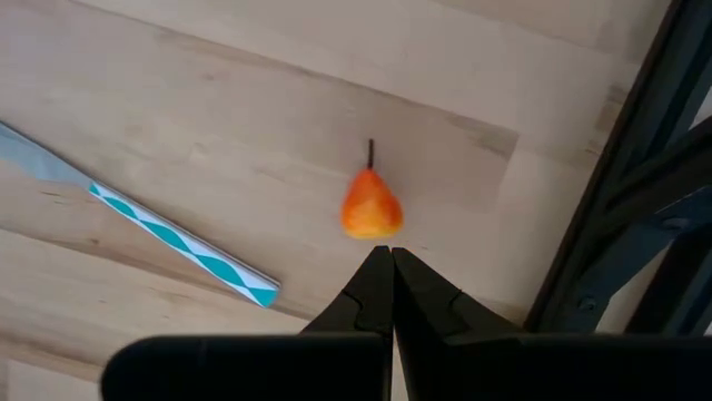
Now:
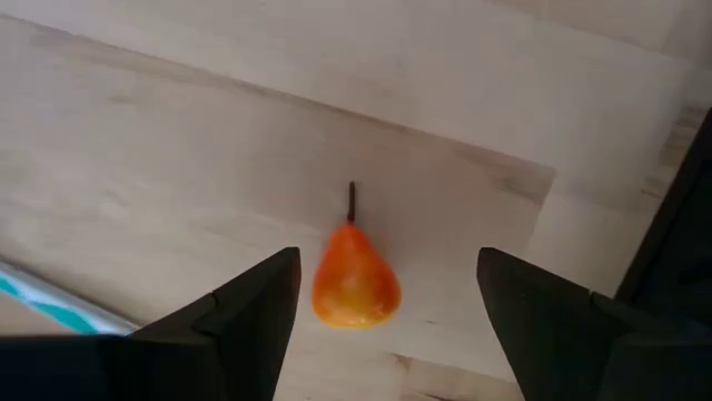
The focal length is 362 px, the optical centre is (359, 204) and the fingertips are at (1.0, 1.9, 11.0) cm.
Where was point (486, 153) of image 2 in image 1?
[468, 119]
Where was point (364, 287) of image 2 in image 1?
[377, 209]
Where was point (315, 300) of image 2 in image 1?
[343, 218]
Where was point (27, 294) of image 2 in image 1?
[138, 215]
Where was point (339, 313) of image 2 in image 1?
[360, 226]
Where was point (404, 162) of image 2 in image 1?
[409, 125]
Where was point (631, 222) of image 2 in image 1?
[577, 173]
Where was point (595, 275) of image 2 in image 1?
[551, 214]
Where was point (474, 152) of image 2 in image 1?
[458, 119]
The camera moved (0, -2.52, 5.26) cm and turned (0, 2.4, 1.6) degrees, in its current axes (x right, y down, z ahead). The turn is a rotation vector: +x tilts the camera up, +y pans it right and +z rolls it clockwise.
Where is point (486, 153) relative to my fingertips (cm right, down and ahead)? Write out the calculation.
In image 1: (468, 119)
Lens distortion: small
With the camera's turn undone = (468, 119) rotated by (0, -2.4, -1.6) degrees = (449, 117)
Parallax in x = 449 - 486 = -37 px
Pixels from centre = 449 - 359 = 90 px
Depth = (focal length * move right - pixels from centre * move ahead) / parallax = (362 * 0 - 90 * 5.26) / (-37) = (0 - 473.4) / (-37) = -473.4 / (-37) = 12.8 cm
Right of the camera = (x - centre x) * depth / focal length = (486 - 359) * 12.8 / 362 = 4.5 cm
Down from the camera = (y - centre y) * depth / focal length = (153 - 204) * 12.8 / 362 = -1.8 cm
From the fingertips = (right, down, depth) - fingertips = (4.5, -1.8, 12.8) - (1.0, 1.9, 11.0) = (3.5, -3.7, 1.8) cm
Would closing now pinch that exact spot? no
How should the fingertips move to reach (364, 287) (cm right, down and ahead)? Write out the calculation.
In image 1: (377, 209)
Lens distortion: small
With the camera's turn undone = (377, 209) rotated by (0, -2.4, -1.6) degrees = (362, 209)
Parallax in y = 209 - 287 = -78 px
Pixels from centre = 209 - 204 = 5 px
Depth = (focal length * move down - pixels from centre * move ahead) / parallax = (362 * (-2.52) - 5 * 5.26) / (-78) = (-912.24 - 26.3) / (-78) = -938.54 / (-78) = 12.0 cm
Right of the camera = (x - centre x) * depth / focal length = (364 - 359) * 12.0 / 362 = 0.2 cm
Down from the camera = (y - centre y) * depth / focal length = (287 - 204) * 12.0 / 362 = 2.8 cm
From the fingertips = (right, down, depth) - fingertips = (0.2, 2.8, 12.0) - (1.0, 1.9, 11.0) = (-0.8, 0.9, 1.0) cm
Would closing now pinch that exact spot? maybe
